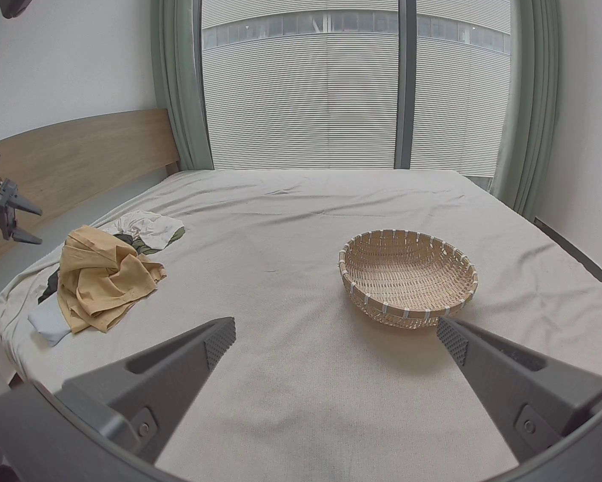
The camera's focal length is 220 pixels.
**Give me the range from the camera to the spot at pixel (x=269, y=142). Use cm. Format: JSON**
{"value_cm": 145.3}

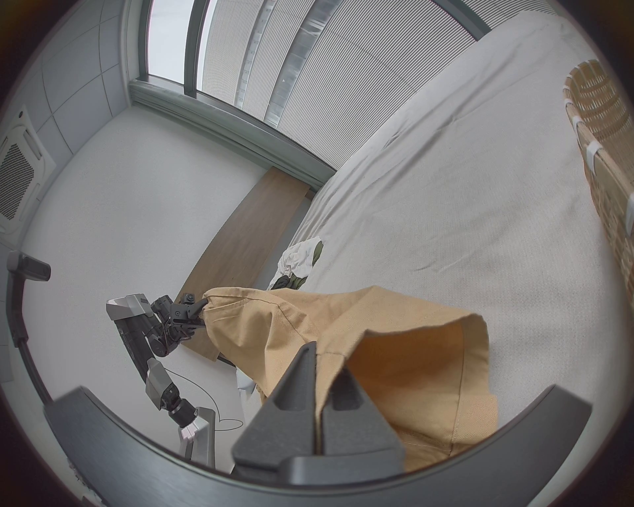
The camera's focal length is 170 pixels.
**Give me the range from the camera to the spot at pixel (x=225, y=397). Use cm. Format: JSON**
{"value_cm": 78.8}

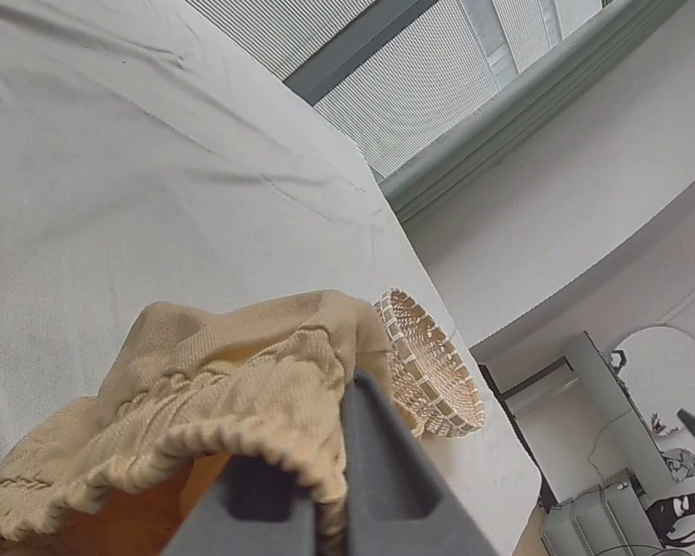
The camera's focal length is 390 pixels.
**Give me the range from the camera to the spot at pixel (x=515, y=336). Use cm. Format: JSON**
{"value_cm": 235.3}

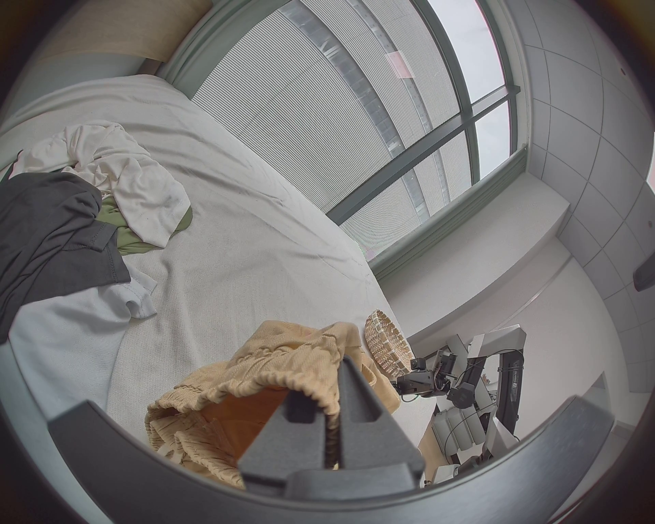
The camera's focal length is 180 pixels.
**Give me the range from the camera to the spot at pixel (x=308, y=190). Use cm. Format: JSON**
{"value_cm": 133.2}

